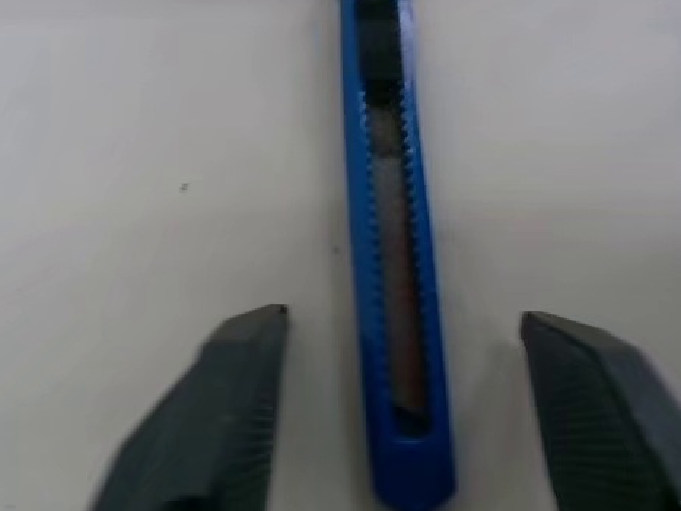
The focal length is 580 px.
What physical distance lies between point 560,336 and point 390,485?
0.036m

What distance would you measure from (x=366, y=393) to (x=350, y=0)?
0.243 feet

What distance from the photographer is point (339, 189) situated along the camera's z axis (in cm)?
10.9

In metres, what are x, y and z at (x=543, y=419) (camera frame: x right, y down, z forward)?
(0.032, 0.026, 0.089)

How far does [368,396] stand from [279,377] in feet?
0.049

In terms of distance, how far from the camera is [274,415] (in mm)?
89

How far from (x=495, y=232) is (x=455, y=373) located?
27 mm

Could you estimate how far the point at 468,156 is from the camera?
0.364 feet

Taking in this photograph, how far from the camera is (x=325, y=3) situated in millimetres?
119

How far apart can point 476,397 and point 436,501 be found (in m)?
0.019

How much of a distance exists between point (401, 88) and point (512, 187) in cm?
2.8

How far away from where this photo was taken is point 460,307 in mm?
103

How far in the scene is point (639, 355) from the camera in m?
0.073

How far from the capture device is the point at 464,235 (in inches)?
4.21

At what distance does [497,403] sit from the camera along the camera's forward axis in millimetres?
99

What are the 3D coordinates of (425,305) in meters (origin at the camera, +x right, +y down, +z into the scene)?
(0.014, 0.009, 0.097)

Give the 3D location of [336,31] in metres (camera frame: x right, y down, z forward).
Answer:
(-0.001, -0.045, 0.117)

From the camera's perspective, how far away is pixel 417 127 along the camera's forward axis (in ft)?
0.352
